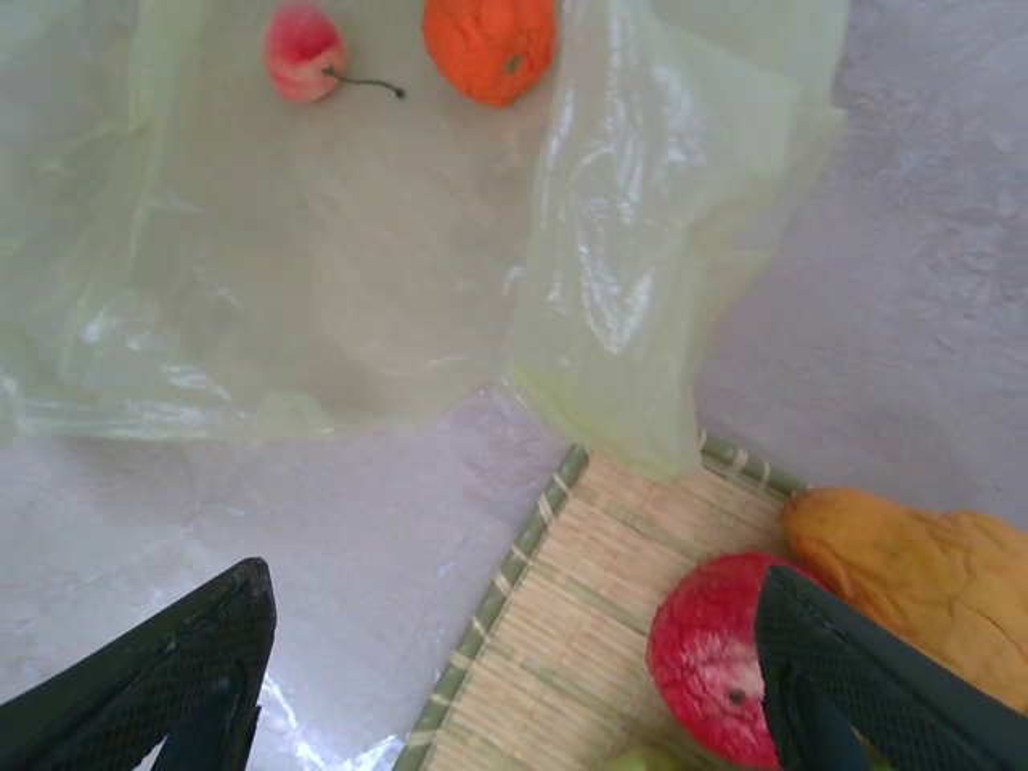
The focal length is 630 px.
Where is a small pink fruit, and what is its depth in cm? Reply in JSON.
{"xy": [302, 53], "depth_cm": 28.8}
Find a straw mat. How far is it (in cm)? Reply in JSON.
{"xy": [595, 562], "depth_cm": 25.1}
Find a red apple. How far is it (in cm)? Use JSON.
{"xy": [723, 659], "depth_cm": 18.7}
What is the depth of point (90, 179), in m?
0.322
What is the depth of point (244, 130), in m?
0.323
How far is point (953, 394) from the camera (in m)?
0.265
